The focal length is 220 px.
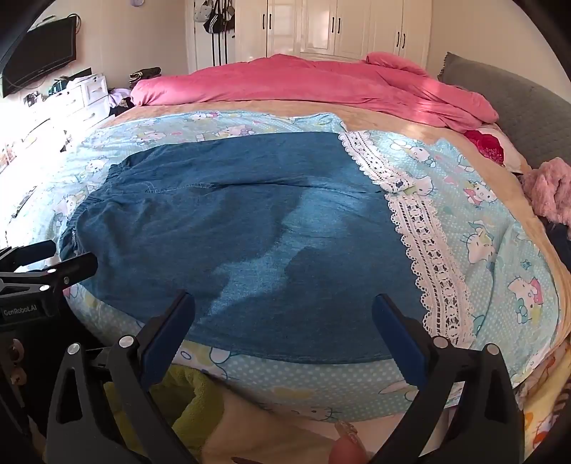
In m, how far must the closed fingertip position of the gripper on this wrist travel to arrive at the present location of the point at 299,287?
0.05

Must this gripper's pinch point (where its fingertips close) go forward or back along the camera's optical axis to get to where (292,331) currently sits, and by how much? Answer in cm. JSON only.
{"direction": "forward", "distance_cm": 2.7}

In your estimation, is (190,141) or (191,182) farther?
(190,141)

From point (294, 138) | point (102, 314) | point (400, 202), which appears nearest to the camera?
point (102, 314)

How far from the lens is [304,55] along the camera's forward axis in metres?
1.94

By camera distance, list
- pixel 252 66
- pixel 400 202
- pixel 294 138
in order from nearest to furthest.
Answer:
pixel 400 202 → pixel 294 138 → pixel 252 66

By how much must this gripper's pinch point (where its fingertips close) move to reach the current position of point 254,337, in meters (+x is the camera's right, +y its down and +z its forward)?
(-0.023, 0.042, 0.025)

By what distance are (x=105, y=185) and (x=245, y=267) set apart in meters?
0.31

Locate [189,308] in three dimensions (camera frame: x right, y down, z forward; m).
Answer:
(-0.047, 0.036, 0.098)

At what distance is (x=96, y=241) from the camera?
7.48 inches

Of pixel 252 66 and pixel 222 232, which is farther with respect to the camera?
pixel 252 66

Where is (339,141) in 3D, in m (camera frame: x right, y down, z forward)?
(0.117, -0.193, 0.413)

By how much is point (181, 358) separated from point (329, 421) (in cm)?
18.8

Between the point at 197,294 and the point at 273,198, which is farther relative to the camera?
the point at 273,198

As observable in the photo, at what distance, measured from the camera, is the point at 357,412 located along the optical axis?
0.18m

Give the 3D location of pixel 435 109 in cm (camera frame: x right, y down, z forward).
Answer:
(70.4, -58.2, 70.5)

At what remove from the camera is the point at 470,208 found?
284mm

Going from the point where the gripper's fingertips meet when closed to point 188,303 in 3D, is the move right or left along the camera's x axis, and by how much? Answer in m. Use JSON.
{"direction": "left", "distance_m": 0.048}

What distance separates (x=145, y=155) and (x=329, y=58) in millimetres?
2612

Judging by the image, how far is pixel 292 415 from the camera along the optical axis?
20.0 centimetres

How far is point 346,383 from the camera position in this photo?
14.4 centimetres

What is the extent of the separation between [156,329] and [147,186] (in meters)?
0.28

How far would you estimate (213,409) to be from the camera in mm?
136

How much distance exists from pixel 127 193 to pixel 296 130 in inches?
14.18

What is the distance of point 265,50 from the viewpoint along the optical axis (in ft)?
6.30

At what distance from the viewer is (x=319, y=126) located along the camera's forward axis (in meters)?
0.48

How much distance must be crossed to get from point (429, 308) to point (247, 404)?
19.5cm
